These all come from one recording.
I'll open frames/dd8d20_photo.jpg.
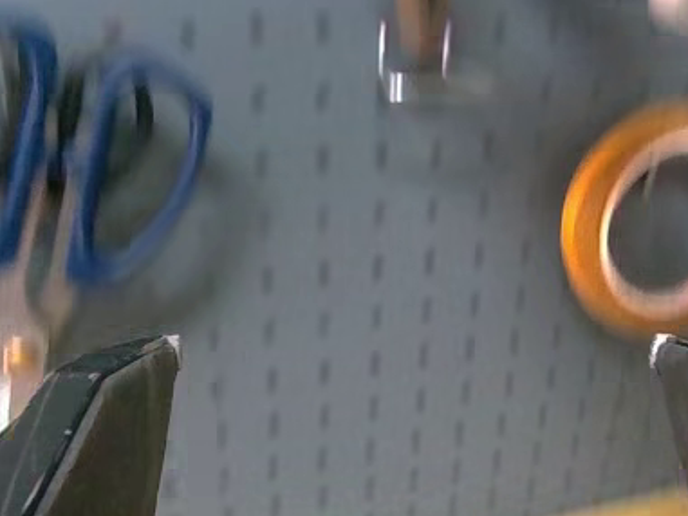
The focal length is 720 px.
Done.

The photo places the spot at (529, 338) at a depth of 0.373 meters.
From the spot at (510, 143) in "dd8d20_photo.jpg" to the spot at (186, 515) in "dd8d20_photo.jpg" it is 0.240 meters.
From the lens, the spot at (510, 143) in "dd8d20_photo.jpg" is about 0.321 meters away.
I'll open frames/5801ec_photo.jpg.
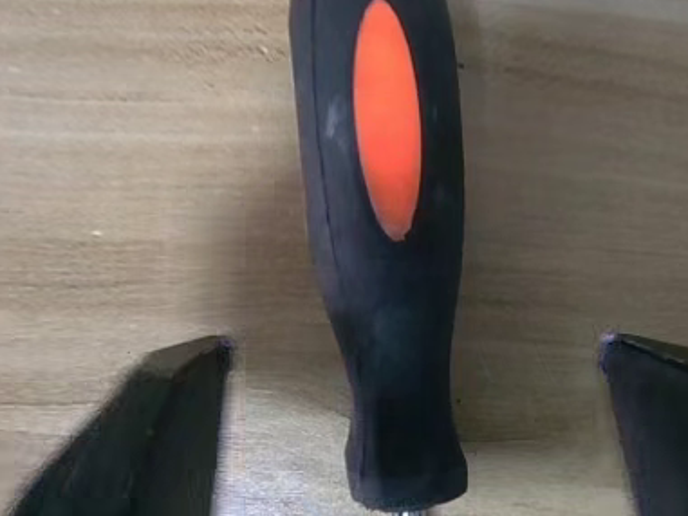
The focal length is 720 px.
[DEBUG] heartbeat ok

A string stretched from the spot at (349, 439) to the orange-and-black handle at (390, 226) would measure 0.034 meters.
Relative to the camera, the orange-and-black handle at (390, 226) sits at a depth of 0.103 meters.
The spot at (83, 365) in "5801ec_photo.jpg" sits 0.125 meters from the camera.
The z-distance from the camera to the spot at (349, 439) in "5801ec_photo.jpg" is 0.110 meters.
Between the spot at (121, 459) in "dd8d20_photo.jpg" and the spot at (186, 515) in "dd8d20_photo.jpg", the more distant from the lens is the spot at (186, 515) in "dd8d20_photo.jpg".
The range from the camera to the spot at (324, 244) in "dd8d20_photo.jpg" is 0.314 meters.
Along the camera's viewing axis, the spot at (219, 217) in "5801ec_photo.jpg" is 0.125 meters out.
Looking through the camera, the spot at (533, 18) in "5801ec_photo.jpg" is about 0.126 meters away.
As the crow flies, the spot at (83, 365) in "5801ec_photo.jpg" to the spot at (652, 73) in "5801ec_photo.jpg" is 0.112 meters.
